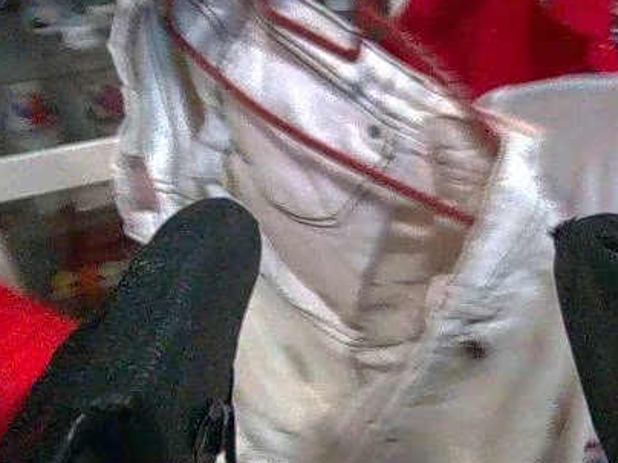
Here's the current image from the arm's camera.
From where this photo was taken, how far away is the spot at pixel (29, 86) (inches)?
approximately 37.4 inches
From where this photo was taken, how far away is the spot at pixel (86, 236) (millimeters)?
approximately 1054 millimeters
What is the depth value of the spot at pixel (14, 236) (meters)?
approximately 0.950 meters
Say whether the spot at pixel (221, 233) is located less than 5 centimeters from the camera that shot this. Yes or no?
no
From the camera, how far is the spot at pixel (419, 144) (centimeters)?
approximately 34.4 centimeters
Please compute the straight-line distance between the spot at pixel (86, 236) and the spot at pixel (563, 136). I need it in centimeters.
approximately 90.4 centimeters
